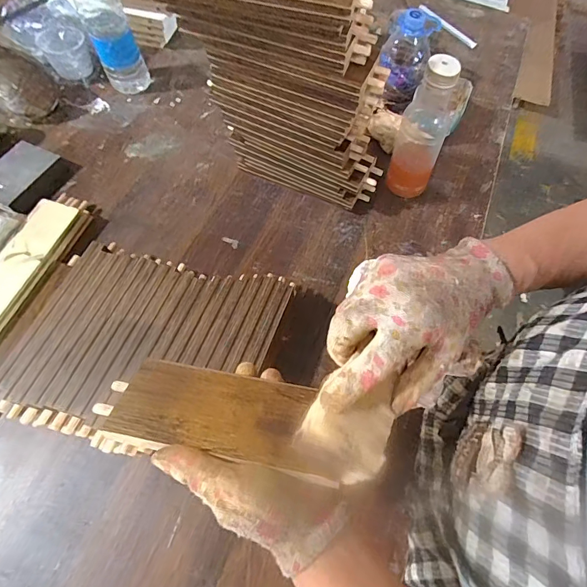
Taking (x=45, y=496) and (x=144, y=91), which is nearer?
(x=45, y=496)

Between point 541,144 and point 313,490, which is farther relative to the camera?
point 541,144

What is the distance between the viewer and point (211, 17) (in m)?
0.38

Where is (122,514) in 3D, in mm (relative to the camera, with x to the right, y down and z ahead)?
(-167, 220, 444)

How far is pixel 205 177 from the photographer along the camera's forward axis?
623 millimetres

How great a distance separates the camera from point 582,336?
0.772 ft

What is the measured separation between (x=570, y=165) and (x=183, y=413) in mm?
1841

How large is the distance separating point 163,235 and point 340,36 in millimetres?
351

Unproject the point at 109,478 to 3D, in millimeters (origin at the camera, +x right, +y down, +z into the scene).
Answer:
(-187, 190, 458)

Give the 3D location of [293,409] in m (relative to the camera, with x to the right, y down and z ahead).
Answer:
(0.002, 0.088, 0.318)

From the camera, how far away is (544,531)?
19.7 centimetres

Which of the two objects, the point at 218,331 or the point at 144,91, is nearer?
the point at 218,331

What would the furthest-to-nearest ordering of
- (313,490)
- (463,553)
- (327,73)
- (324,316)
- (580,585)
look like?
1. (324,316)
2. (327,73)
3. (313,490)
4. (463,553)
5. (580,585)

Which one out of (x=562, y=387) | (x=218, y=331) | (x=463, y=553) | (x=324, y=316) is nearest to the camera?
(x=562, y=387)

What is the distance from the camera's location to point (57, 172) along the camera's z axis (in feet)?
2.01

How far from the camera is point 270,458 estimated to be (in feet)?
0.96

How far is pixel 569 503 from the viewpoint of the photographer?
0.19m

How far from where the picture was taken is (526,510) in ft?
0.69

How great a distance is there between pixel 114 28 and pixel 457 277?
65.0cm

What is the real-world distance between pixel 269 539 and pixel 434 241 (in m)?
0.43

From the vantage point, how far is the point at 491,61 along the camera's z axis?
723 millimetres

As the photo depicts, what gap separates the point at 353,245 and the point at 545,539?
422mm

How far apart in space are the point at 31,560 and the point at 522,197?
5.817ft
